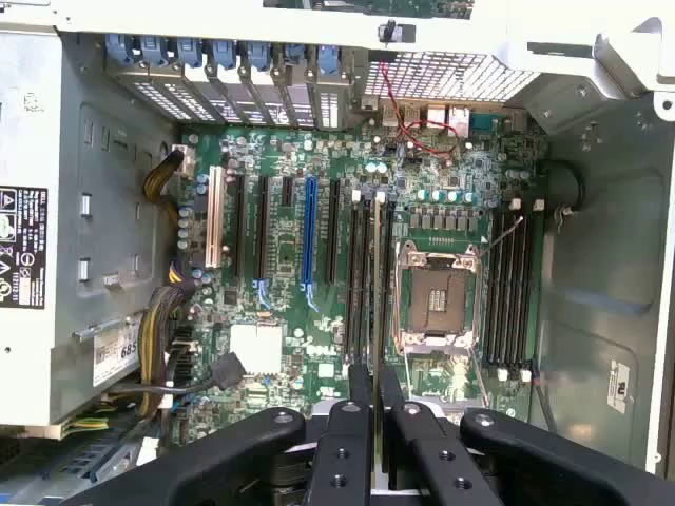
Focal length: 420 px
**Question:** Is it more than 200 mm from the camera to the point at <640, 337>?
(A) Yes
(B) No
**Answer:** (A) Yes

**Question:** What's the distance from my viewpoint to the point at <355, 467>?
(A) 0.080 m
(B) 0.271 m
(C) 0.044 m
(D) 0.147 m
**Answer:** (A) 0.080 m

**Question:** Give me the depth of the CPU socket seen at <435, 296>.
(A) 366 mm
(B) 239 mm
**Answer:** (A) 366 mm

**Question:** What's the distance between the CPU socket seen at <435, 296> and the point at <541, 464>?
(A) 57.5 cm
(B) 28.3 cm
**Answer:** (B) 28.3 cm

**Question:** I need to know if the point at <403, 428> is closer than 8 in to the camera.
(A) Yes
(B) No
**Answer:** (A) Yes

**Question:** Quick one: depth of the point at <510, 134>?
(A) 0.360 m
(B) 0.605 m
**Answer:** (A) 0.360 m

